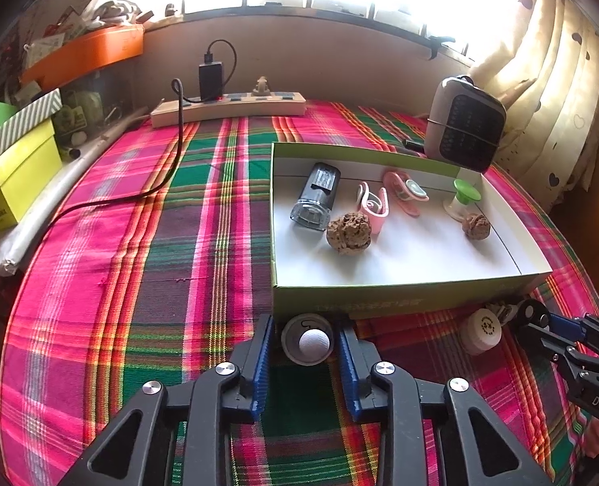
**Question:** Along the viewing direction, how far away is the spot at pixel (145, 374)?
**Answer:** I'd say 3.9 in.

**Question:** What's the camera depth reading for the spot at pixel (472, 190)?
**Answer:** About 7.8 in from the camera.

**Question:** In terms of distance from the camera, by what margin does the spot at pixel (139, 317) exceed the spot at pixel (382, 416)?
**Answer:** 2.3 in, approximately.

